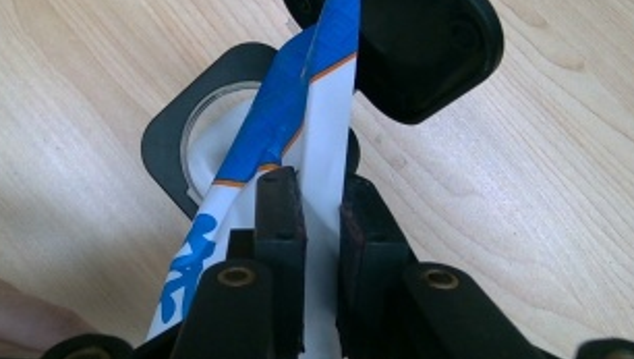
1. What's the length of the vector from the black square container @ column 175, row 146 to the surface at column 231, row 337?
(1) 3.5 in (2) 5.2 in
2
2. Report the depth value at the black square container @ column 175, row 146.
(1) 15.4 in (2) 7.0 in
2
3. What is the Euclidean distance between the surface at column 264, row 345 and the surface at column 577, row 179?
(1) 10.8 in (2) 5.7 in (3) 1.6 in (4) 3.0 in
1
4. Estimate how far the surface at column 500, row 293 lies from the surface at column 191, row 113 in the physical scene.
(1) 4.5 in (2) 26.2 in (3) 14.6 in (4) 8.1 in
4
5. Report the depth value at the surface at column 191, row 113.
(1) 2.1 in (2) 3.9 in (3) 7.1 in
3
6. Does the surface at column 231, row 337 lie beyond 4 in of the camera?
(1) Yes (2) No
2
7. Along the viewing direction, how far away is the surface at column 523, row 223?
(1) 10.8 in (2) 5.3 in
1
